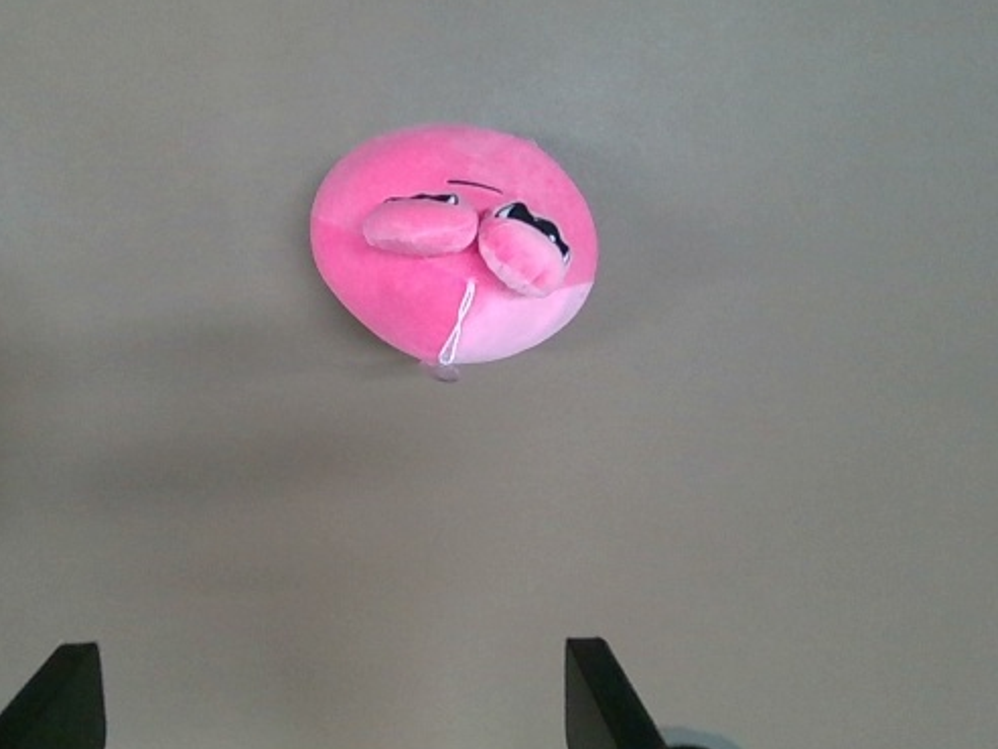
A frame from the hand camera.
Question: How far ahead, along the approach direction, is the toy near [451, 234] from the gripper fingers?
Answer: 26.4 cm

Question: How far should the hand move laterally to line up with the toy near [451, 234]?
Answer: right 4.8 cm

